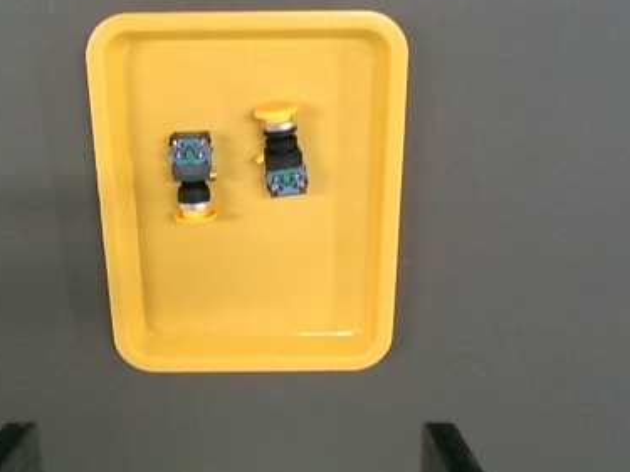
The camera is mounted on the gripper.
Operator: Would the mustard yellow tray make it through a 200 mm-wide passage? Reply YES or NO.
Robot: NO
Operator: At what distance from the camera does the mustard yellow tray appear in mm? Number only.
Robot: 635
